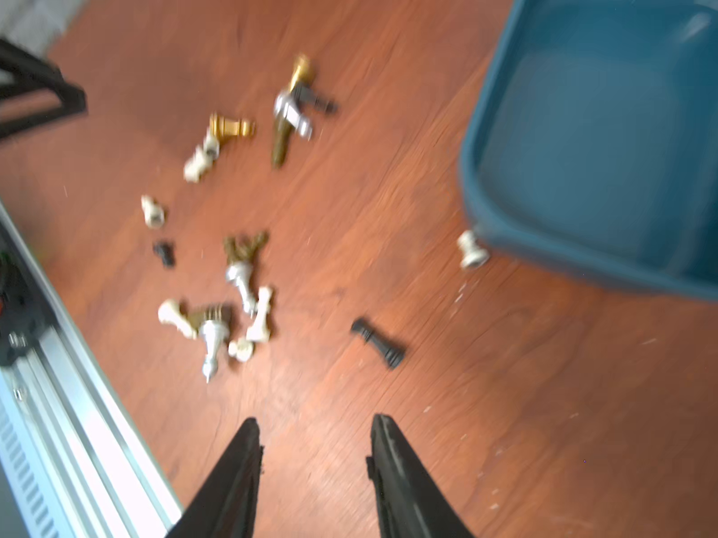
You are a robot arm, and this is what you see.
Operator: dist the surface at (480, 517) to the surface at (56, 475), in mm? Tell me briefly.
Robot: My estimate is 359mm.
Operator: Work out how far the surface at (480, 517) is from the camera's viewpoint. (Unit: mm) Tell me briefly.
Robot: Looks like 206mm.
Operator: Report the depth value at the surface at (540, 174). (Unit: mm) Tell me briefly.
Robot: Approximately 240mm.
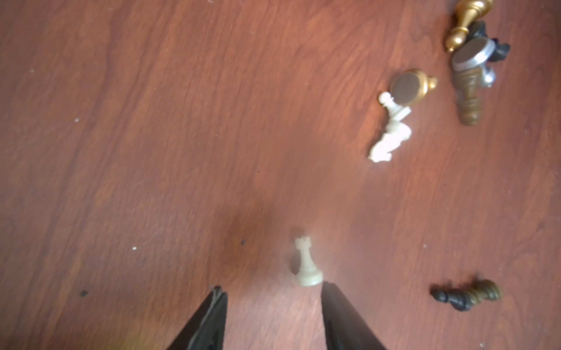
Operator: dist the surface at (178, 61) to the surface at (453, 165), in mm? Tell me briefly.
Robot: My estimate is 230mm.
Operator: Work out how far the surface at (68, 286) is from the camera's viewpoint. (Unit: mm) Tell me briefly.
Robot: Looks like 111mm.
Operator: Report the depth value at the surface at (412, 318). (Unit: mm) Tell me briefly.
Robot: Approximately 160mm.
